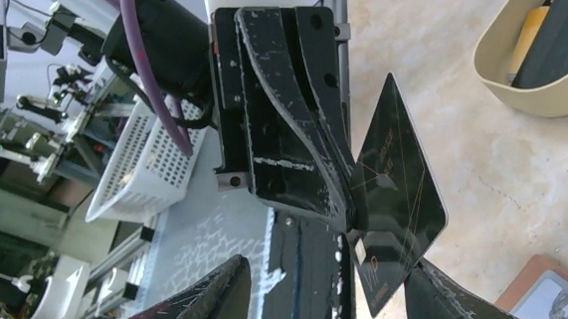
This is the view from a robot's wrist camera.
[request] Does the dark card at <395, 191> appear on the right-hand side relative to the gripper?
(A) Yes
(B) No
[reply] A
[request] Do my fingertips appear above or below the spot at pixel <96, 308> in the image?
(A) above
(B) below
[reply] A
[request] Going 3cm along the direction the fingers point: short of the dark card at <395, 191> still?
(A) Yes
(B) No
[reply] B
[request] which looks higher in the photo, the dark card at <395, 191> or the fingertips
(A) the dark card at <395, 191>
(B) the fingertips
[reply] A
